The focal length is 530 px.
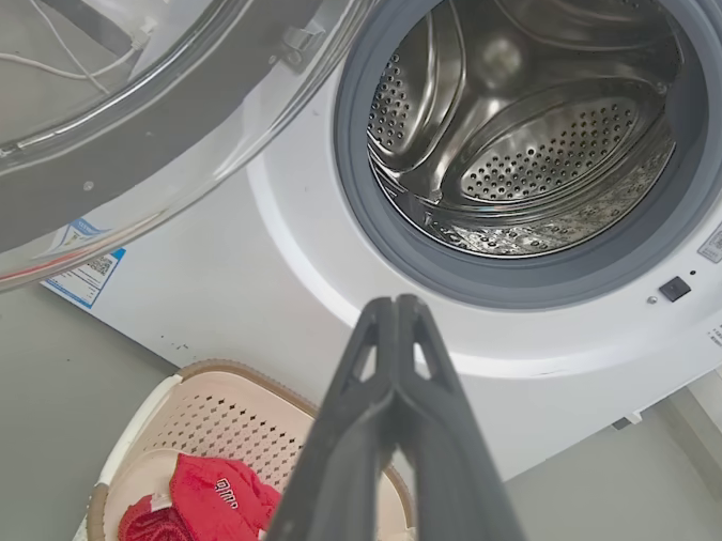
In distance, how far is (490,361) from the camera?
1.872 feet

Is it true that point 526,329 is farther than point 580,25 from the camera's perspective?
No

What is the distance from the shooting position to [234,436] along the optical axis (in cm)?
59.4

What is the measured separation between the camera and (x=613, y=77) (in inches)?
28.66

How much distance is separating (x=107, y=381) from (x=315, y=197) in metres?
0.332

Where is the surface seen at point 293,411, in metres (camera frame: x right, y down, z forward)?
(-0.073, 0.152, 0.572)

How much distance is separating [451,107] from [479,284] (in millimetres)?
393

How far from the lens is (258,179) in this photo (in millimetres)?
500

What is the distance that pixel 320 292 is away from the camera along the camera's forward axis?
0.550 meters

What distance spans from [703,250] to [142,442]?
543 millimetres

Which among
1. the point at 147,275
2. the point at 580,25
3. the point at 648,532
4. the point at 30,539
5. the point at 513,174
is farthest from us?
the point at 648,532

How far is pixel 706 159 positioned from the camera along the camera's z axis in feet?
1.381

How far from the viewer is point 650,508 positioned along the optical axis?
118.3cm

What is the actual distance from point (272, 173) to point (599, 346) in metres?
0.378

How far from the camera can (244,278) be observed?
1.815ft

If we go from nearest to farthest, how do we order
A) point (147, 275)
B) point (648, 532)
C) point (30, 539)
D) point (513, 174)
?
point (30, 539)
point (147, 275)
point (513, 174)
point (648, 532)

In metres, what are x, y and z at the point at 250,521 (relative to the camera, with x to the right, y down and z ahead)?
(-0.114, 0.260, 0.548)

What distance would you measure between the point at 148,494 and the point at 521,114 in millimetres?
694

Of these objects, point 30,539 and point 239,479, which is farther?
point 239,479

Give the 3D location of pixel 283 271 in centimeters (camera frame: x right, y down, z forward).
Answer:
(-7.8, 0.1, 53.9)

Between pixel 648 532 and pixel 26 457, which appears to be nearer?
pixel 26 457

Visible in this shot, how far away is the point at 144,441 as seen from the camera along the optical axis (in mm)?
498

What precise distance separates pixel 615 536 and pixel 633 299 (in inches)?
30.64
